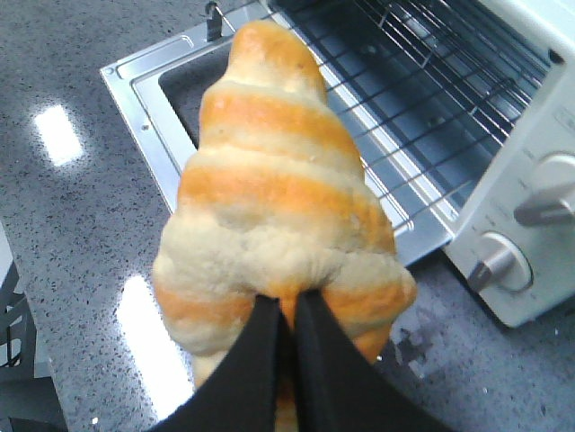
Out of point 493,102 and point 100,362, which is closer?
point 100,362

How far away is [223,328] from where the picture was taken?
110 millimetres

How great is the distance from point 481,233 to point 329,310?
0.193 meters

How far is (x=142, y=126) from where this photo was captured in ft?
1.183

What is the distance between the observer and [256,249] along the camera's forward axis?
106mm

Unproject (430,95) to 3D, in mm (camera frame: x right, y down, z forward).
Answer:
(122, -97, 387)

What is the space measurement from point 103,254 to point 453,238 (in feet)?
0.864

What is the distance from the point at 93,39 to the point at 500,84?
0.402 m

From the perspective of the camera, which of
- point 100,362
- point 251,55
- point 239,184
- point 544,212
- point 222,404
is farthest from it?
point 100,362

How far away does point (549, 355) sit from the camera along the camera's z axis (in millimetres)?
308

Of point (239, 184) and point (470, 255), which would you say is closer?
point (239, 184)

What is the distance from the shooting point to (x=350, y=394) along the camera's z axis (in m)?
0.070

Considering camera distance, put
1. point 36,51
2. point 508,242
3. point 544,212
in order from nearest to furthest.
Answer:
point 544,212 → point 508,242 → point 36,51

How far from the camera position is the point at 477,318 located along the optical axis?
32.2cm

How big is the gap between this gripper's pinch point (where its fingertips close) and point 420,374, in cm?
22.3

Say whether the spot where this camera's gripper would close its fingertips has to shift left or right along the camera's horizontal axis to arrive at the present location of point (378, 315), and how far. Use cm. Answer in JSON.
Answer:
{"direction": "right", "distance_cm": 2.3}

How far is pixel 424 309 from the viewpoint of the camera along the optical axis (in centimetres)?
32.6

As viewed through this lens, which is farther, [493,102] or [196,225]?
[493,102]

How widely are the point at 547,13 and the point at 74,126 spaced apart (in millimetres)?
382

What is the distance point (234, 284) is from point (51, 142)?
14.33 inches

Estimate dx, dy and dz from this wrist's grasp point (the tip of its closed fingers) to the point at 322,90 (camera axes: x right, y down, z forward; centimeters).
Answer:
(1.0, -6.9, 2.6)

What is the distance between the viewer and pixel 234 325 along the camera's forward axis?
4.33 inches

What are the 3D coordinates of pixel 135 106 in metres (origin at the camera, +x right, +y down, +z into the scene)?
(-0.130, -0.084, 0.370)

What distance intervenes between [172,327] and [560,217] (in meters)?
0.157

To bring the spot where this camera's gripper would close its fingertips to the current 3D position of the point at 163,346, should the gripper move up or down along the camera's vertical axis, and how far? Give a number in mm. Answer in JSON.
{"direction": "down", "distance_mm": 67}

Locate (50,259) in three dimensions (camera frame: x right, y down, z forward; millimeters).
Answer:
(-188, 41, 347)

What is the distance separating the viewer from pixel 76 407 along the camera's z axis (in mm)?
297
